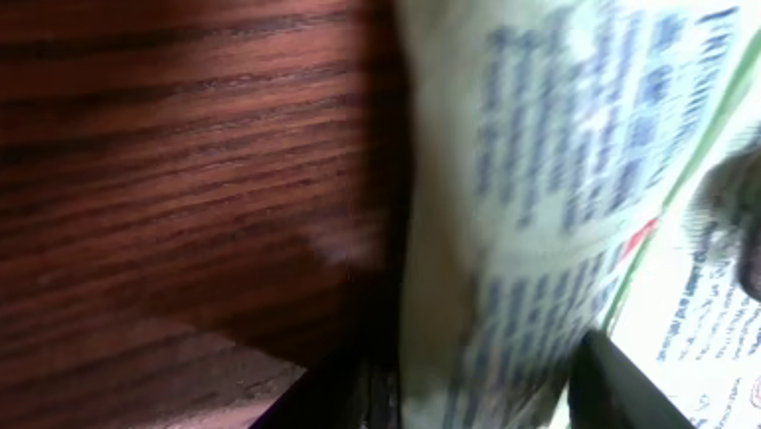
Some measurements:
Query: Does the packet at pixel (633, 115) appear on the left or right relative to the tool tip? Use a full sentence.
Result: Compared with the jaws, the packet at pixel (633, 115) is off to the right.
